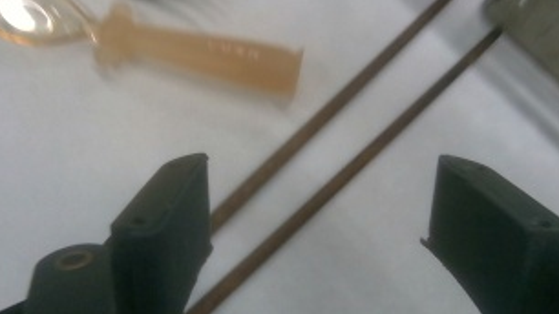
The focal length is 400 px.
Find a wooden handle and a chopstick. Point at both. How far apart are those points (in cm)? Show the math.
Wooden handle: pixel (251, 64), depth ≈ 15.0 cm
Chopstick: pixel (227, 285), depth ≈ 14.5 cm
Difference across the image ≈ 8.2 cm
Depth difference = 15.0 − 14.5 = 0.5 cm
Total distance = √(difference across the image² + depth difference²) = √(8.2² + 0.5²) = 8.2 cm
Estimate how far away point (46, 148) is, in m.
0.149
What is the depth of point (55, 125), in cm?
15.1
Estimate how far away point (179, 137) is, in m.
0.155
